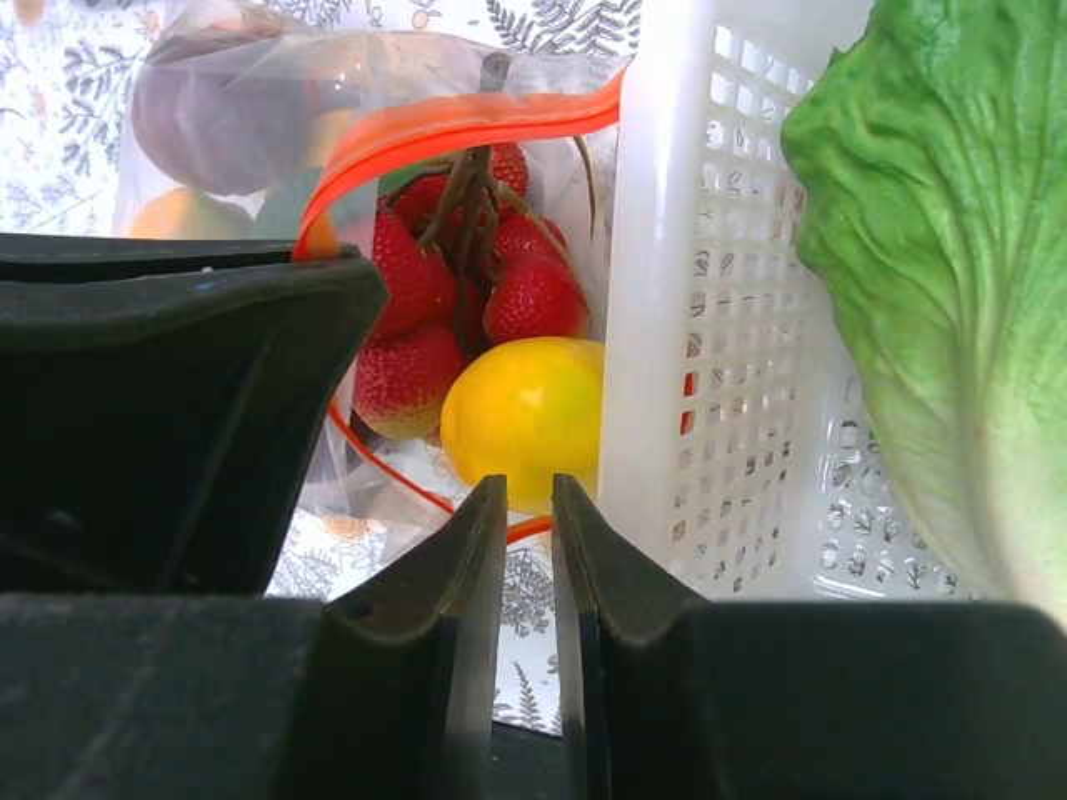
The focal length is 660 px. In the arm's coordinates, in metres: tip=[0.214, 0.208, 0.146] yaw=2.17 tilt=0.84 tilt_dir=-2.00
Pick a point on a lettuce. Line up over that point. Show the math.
Lettuce: pixel (951, 284)
Where the gripper would land: (593, 457)
Offset right in the picture ≈ 0.079 m
Offset up in the picture ≈ 0.047 m
Picture right, in the arm's axes = (cos(yaw), sin(yaw)) = (cos(2.17), sin(2.17)) = (-0.564, 0.826)
Picture up, in the arm's axes = (-sin(yaw), cos(yaw)) = (-0.826, -0.564)
Move = offset right * picture right + offset up * picture up = 0.079 * (-0.564, 0.826) + 0.047 * (-0.826, -0.564) = (-0.083, 0.039) m
Goal = tip + move = (0.214, 0.208) + (-0.083, 0.039) = (0.131, 0.247) m
Distance to move = sqrt((-0.083)^2 + 0.039^2) = 0.092 m
Already lined up (within 0.02 m)? 0.092 >= 0.02, so no
